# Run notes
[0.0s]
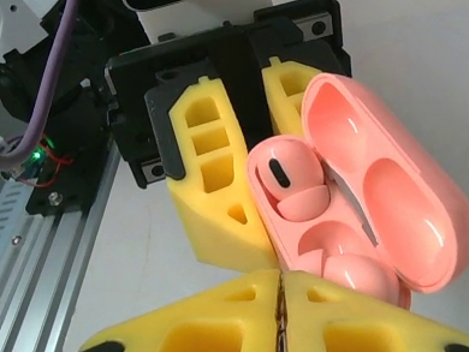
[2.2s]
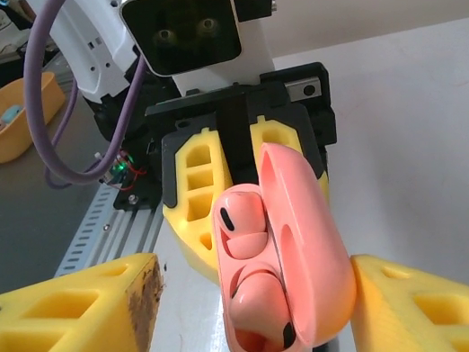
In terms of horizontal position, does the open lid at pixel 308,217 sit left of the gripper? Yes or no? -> No.
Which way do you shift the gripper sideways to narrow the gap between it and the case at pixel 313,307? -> Right.
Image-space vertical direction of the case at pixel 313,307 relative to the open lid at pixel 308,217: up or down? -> Down.
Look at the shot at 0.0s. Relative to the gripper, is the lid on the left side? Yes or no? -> No.
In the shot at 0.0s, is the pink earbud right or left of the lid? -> Left.
